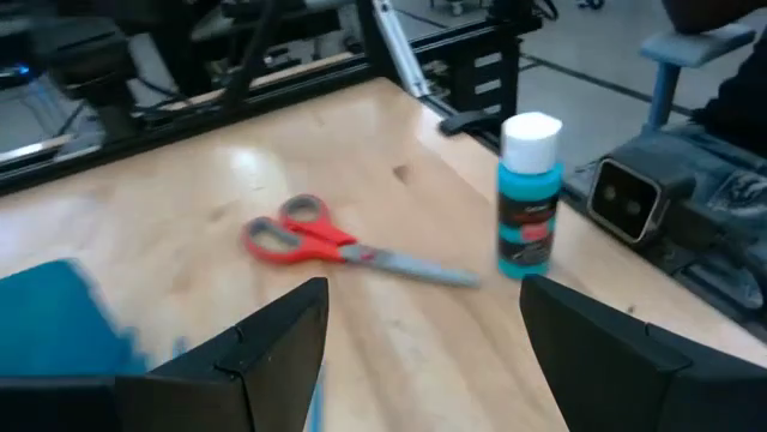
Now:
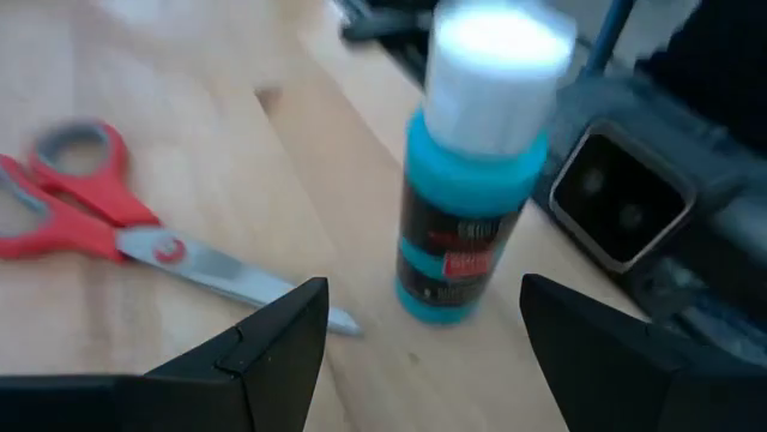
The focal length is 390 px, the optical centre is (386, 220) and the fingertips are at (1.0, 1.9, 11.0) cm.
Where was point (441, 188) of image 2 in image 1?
[515, 189]
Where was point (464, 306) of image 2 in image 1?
[539, 264]
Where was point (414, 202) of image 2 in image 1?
[502, 200]
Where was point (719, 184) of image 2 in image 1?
[675, 183]
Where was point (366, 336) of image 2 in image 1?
[483, 288]
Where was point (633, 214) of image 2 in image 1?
[635, 206]
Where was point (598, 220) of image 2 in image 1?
[617, 214]
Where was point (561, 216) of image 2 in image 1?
[597, 217]
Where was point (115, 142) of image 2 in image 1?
[322, 204]
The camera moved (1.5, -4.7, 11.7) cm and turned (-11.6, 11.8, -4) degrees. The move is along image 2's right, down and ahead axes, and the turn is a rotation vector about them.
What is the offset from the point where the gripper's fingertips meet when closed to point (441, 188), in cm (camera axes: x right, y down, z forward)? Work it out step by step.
In image 1: (515, 189)
Lens distortion: small
Corrected for the turn = (515, 189) rotated by (11.6, -11.8, 4) degrees = (438, 117)
Disparity in y = 117 - 188 = -71 px
Pixels from centre = 117 - 220 = -103 px
Depth = (focal length * move down - pixels from centre * move ahead) / disparity = (390 * (-4.7) - (-103) * 11.7) / (-71) = (-1833 - (-1205.1)) / (-71) = -627.9 / (-71) = 8.8 cm
Right of the camera = (x - centre x) * depth / focal length = (441 - 386) * 8.8 / 390 = 1.2 cm
Down from the camera = (y - centre y) * depth / focal length = (188 - 220) * 8.8 / 390 = -0.7 cm
From the fingertips = (right, down, depth) - fingertips = (1.2, -0.7, 8.8) - (1.0, 1.9, 11.0) = (0.2, -2.6, -2.2) cm
Is that point where the fingertips would close? no
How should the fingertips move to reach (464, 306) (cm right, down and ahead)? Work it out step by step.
In image 1: (539, 264)
Lens distortion: small
Corrected for the turn = (539, 264) rotated by (11.6, -11.8, 4) degrees = (451, 192)
Disparity in y = 192 - 306 = -114 px
Pixels from centre = 192 - 220 = -28 px
Depth = (focal length * move down - pixels from centre * move ahead) / disparity = (390 * (-4.7) - (-28) * 11.7) / (-114) = (-1833 - (-327.6)) / (-114) = -1505.4 / (-114) = 13.2 cm
Right of the camera = (x - centre x) * depth / focal length = (464 - 386) * 13.2 / 390 = 2.6 cm
Down from the camera = (y - centre y) * depth / focal length = (306 - 220) * 13.2 / 390 = 2.9 cm
From the fingertips = (right, down, depth) - fingertips = (2.6, 2.9, 13.2) - (1.0, 1.9, 11.0) = (1.6, 1.0, 2.2) cm
Is that point where the fingertips would close? no
